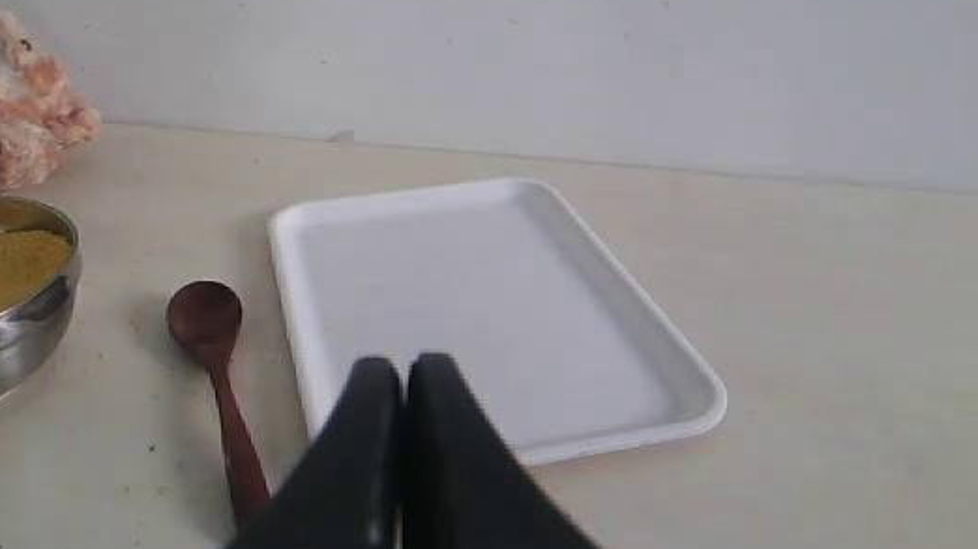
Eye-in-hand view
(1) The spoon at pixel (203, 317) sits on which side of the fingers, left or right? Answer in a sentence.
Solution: In the photo, the spoon at pixel (203, 317) is found to the left of the gripper.
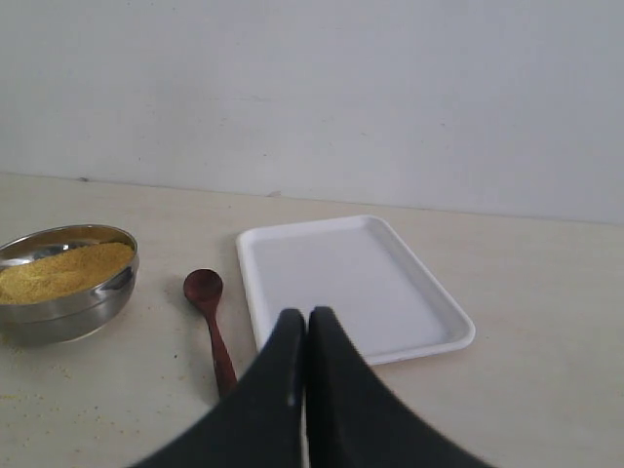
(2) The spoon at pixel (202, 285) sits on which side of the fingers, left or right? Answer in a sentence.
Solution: In the photo, the spoon at pixel (202, 285) is found to the left of the gripper.
